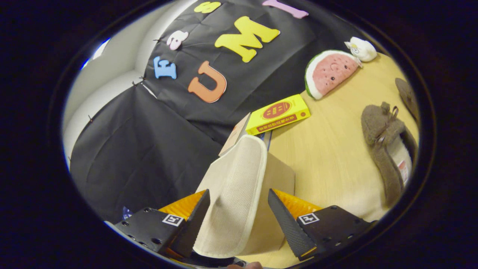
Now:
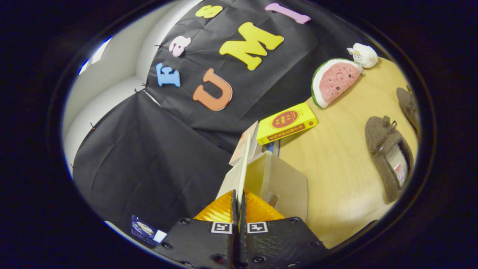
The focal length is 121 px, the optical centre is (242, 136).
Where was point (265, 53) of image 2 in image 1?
[260, 45]
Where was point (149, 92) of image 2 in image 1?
[147, 84]
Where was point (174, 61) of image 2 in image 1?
[171, 54]
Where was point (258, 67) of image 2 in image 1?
[252, 59]
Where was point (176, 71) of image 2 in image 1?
[172, 64]
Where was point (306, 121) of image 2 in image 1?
[298, 112]
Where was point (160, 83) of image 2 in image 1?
[157, 75]
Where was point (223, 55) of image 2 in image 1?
[218, 48]
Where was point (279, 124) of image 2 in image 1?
[270, 114]
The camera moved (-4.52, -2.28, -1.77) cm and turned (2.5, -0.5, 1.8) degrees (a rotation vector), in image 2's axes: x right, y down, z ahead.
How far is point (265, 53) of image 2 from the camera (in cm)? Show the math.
Same point in image 1: (260, 45)
Lens distortion: too large to triangulate
Estimated depth ≈ 54.6 cm
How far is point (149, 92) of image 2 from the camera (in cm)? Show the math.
Same point in image 1: (147, 84)
Lens distortion: too large to triangulate
Estimated depth ≈ 90.0 cm
